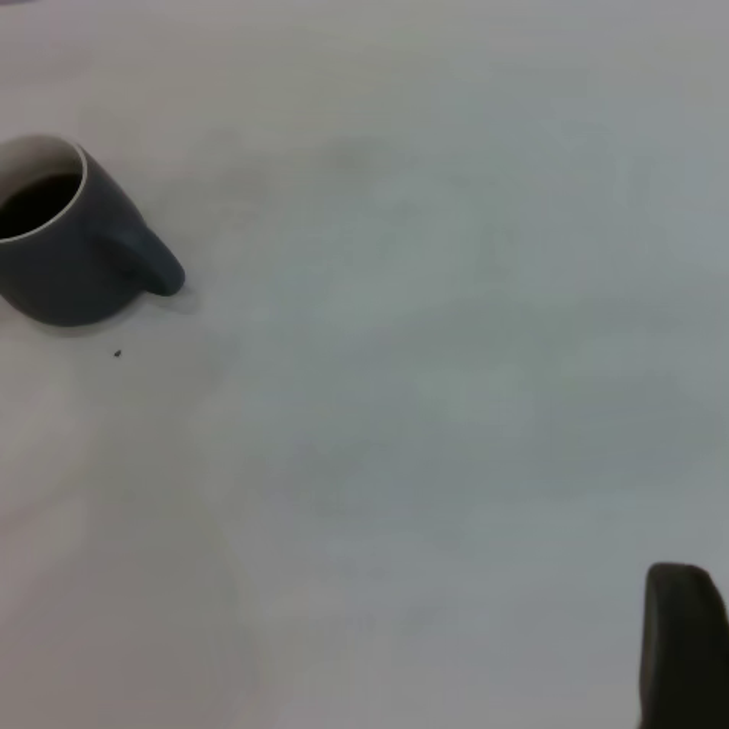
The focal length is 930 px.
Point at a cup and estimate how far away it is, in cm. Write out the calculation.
Pixel: (80, 251)
Edges: (92, 158), (92, 321)
Size in pixels = 321 − 158 = 163 px
Real size ≈ 10.1 cm
Depth = focal length × real size / size in pixels = 930 × 10.1 / 163 = 57.6 cm
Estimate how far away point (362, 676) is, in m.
0.46
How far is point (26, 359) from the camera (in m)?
0.56
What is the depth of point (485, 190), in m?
0.61
